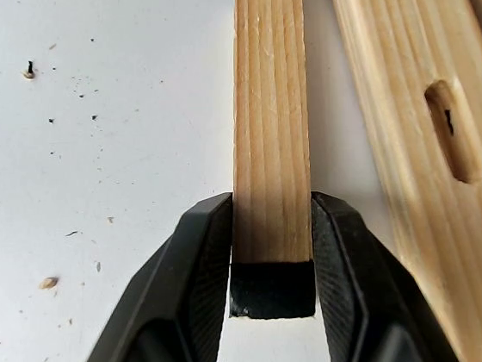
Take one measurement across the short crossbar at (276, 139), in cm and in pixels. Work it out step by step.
Actual size ≈ 2.7 cm
Opposite edges: (234, 139), (307, 139)
Size in the image = 307 − 234 = 73 px
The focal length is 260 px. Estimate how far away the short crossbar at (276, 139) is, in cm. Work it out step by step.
Depth = focal length × actual size ÷ size in the image = 260 × 2.7 ÷ 73 = 9.6 cm
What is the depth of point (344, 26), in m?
0.115
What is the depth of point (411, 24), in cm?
9.7
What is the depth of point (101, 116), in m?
0.119
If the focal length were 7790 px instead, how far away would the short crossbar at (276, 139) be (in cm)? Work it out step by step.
Depth = focal length × actual size ÷ size in the image = 7790 × 2.7 ÷ 73 = 288.1 cm
